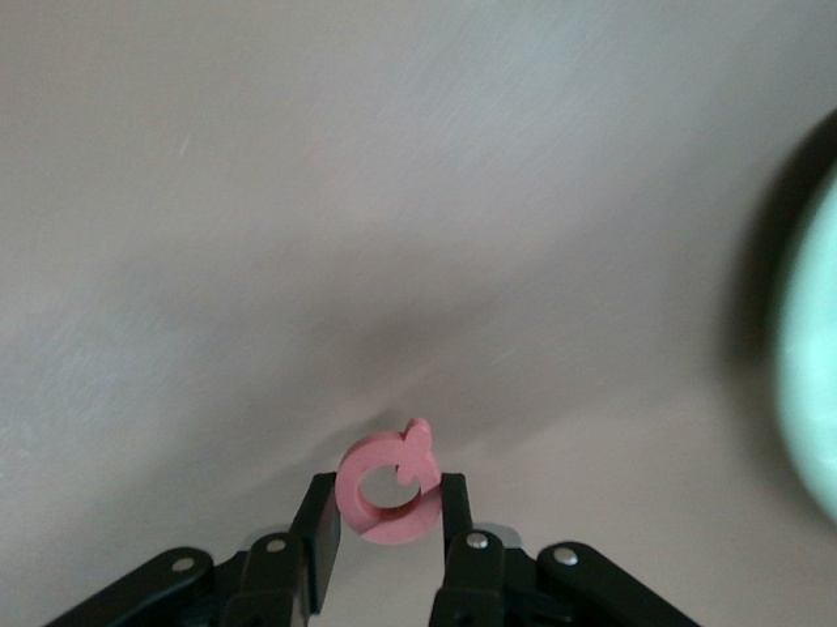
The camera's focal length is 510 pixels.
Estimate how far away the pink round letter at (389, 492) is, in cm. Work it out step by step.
Real size ≈ 3.4 cm
Edges: (376, 436), (402, 544)
Size in pixels = √((402 - 376)² + (544 - 436)²) = 111 px
Distance from the camera = focal length · real size / size in pixels = 510 · 3.4 / 111 = 15.6 cm
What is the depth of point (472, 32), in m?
0.162
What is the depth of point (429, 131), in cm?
16.7
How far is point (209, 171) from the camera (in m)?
0.165
